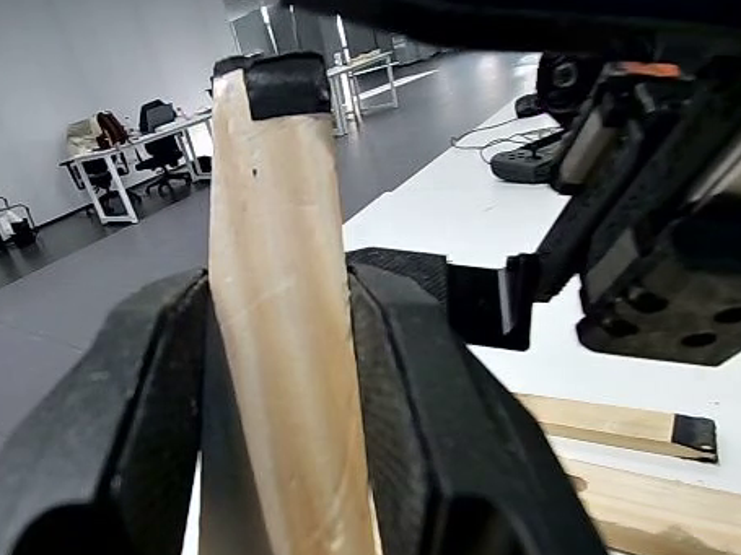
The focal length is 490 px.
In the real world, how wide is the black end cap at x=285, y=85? 1.7 cm
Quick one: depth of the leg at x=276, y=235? 9.5 cm
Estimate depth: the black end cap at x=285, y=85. 10.1 cm
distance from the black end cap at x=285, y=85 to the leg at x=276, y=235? 3.2 cm
